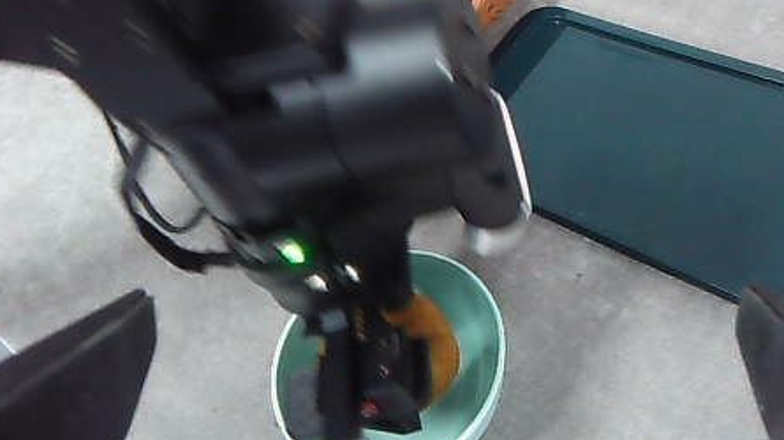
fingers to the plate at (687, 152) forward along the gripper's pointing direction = 0.347 meters
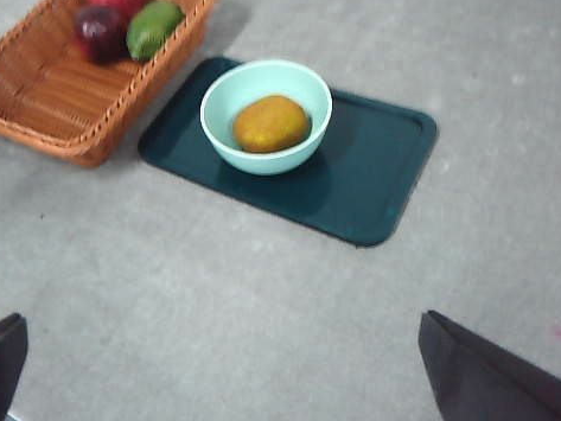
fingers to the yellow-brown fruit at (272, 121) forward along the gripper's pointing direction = 0.378 meters
